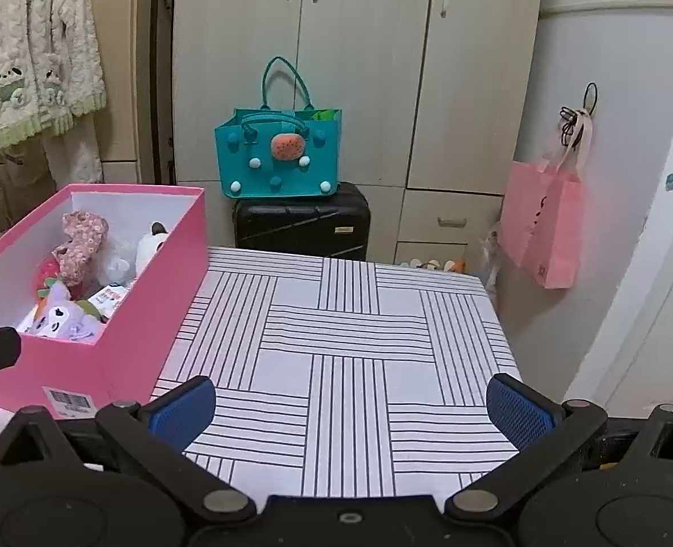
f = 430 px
How far back from the lens is point (133, 97) (cm)? Answer: 110.6
In this picture, how far from the camera is point (320, 54) (cm)? Answer: 101.4
At what distance from the camera does point (24, 154) appear (cm)? Answer: 107.8
